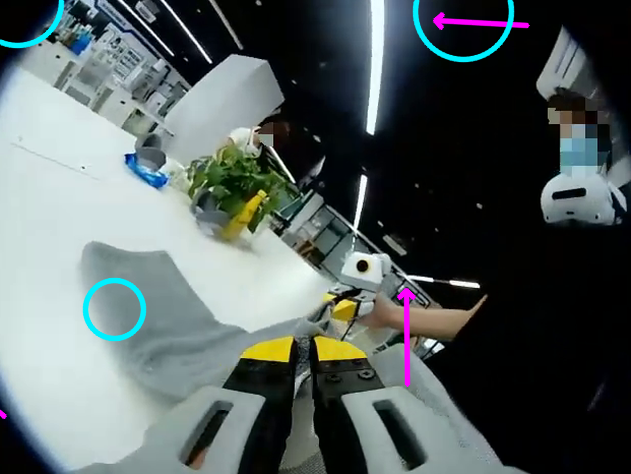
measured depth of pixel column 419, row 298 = 17.4 ft
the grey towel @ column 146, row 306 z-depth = 0.6 ft
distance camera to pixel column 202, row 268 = 1.4 ft
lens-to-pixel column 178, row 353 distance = 0.6 ft
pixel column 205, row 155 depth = 9.8 ft
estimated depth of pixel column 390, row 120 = 8.2 ft
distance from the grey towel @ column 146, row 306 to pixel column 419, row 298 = 20.3 ft
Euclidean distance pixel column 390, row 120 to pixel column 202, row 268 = 9.7 ft
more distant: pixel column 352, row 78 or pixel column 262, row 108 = pixel column 262, row 108
